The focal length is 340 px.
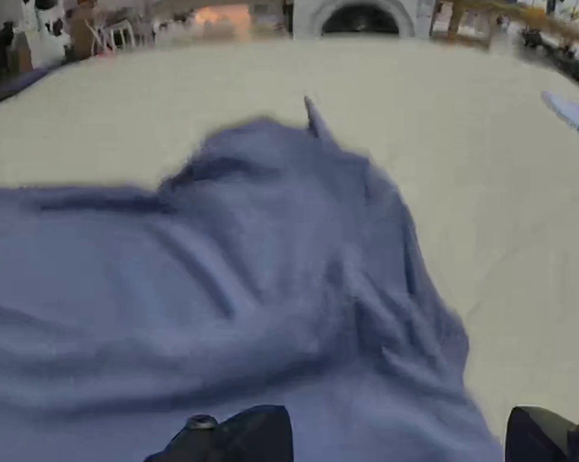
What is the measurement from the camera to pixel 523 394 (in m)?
0.180

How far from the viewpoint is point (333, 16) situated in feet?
4.076

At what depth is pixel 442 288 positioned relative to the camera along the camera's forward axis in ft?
0.873

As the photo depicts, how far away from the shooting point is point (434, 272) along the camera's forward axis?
0.928 ft

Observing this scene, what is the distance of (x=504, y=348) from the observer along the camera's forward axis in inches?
8.28

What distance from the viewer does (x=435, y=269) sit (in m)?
0.285

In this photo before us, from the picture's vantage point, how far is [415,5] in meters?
1.150

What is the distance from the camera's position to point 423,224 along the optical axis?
1.107 ft

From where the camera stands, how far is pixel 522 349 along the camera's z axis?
20.6 centimetres
